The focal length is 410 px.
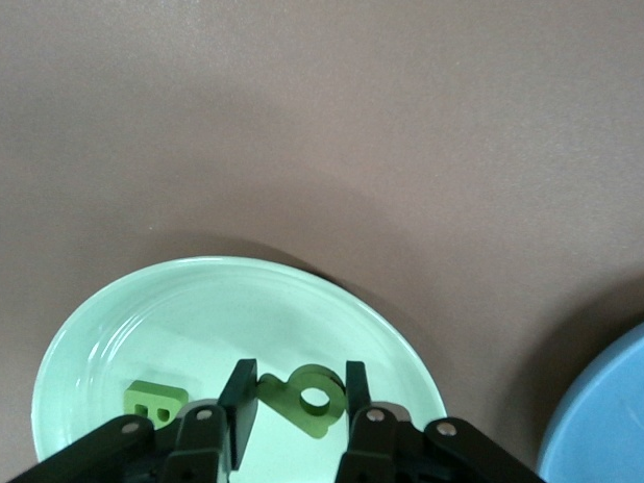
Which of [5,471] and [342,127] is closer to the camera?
[342,127]

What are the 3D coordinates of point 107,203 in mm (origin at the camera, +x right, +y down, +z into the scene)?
(-102, -18, 192)

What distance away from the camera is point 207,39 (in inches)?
6.73

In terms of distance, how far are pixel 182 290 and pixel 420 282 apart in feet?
0.364

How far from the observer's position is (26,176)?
7.55 inches

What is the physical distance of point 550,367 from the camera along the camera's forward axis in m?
0.194

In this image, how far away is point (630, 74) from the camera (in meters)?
0.161

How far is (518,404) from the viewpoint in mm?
199

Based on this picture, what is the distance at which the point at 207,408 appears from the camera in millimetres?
119

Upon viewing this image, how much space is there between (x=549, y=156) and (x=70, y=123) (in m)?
0.213

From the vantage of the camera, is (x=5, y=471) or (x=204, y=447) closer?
(x=204, y=447)

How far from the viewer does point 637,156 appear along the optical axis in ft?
0.552

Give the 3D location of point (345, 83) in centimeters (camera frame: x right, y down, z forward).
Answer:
(1.0, -6.7, 17.1)

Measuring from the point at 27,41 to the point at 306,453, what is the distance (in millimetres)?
235

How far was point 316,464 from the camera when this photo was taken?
0.694ft

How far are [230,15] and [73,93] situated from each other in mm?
79

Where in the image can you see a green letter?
(307, 401)

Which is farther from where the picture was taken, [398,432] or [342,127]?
[342,127]
